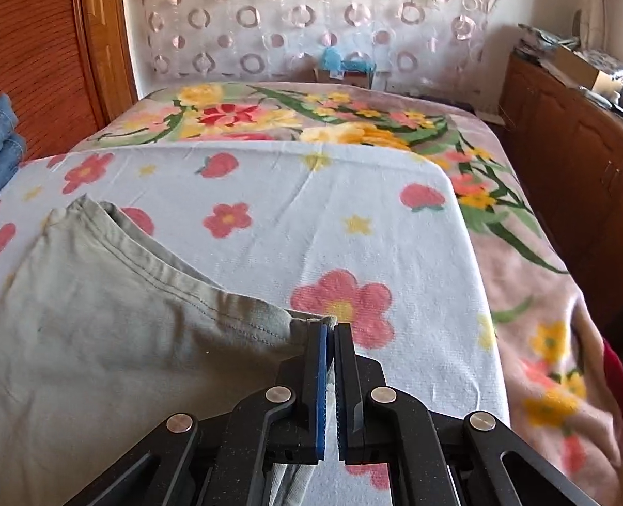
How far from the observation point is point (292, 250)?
0.163 m

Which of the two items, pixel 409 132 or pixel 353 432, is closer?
pixel 353 432

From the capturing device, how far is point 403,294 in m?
0.146

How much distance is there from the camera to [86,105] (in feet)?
2.656

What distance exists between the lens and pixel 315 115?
0.854 m

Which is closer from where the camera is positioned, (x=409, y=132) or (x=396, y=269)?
(x=396, y=269)

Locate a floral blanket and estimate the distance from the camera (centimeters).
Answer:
(511, 271), 44.3 centimeters

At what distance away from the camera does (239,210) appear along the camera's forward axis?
0.599 feet

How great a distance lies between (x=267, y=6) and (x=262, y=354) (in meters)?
1.681

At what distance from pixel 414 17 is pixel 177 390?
5.482ft

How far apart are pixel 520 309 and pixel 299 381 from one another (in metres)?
0.441

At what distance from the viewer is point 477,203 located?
0.570 m

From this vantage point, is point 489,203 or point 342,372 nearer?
point 342,372

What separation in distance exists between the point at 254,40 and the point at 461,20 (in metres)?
1.026

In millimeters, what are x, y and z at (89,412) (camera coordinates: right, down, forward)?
(-94, 66, 99)

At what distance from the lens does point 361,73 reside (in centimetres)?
132.0

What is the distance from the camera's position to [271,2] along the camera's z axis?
1216 millimetres

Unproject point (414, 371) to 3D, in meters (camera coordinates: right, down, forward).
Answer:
(0.041, 0.048, 0.120)

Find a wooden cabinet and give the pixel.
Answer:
(614,188)
